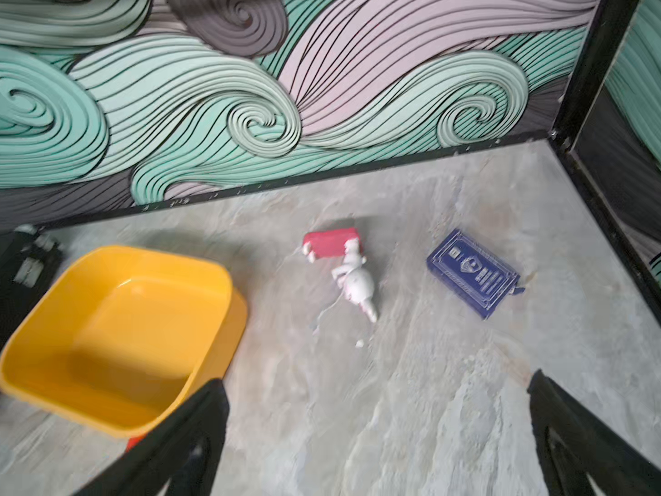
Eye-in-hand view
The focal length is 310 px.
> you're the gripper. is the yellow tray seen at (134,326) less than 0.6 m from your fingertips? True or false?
true
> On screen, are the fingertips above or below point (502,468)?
above
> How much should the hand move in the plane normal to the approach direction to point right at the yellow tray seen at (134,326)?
left: 0.311 m, then down: 0.206 m
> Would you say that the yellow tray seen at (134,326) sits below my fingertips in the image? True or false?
false
